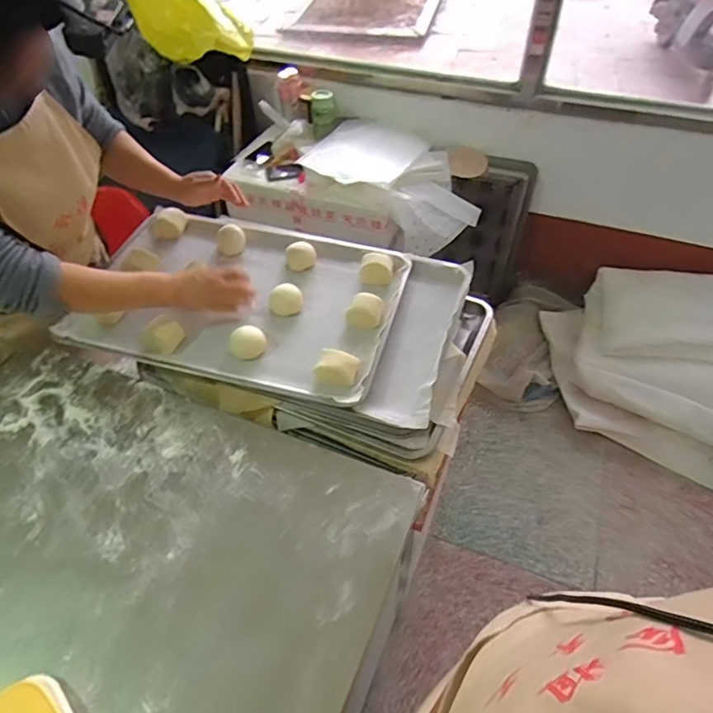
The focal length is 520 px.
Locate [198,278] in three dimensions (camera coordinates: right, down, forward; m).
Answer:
(-0.267, -0.132, 0.879)

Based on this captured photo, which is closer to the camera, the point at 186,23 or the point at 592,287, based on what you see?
the point at 186,23

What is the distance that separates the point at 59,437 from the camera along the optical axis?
0.838m

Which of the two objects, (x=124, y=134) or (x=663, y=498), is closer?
(x=124, y=134)

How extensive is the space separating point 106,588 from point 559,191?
173.9cm

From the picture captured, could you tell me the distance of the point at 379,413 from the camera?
0.820 meters

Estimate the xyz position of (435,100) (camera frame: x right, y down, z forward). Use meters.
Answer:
(0.271, -0.880, 1.787)

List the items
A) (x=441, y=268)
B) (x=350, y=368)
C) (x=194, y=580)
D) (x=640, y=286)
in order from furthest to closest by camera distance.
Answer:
(x=640, y=286), (x=441, y=268), (x=350, y=368), (x=194, y=580)

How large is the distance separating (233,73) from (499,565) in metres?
1.756

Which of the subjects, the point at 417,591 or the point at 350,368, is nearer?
the point at 350,368

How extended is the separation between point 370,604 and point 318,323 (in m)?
0.490

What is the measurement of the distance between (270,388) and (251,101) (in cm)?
135.0

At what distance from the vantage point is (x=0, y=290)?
0.743 meters

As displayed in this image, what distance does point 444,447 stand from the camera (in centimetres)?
83.6

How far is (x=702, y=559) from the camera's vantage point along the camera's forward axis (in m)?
1.436

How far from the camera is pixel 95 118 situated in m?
0.954

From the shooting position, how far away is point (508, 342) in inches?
73.57

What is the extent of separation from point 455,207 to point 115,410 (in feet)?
3.878

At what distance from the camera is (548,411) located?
1.727 metres

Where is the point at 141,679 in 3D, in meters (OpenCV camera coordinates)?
(-0.255, 0.384, 0.617)

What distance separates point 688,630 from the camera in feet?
0.842

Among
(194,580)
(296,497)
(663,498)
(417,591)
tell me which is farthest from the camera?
(663,498)

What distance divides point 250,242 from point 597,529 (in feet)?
4.054
